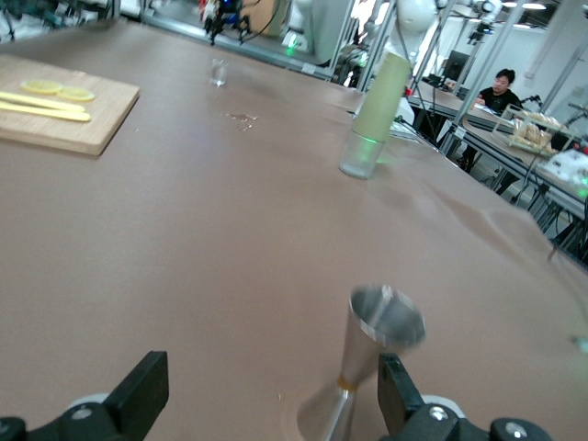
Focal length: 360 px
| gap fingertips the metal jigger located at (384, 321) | 0.08 meters |
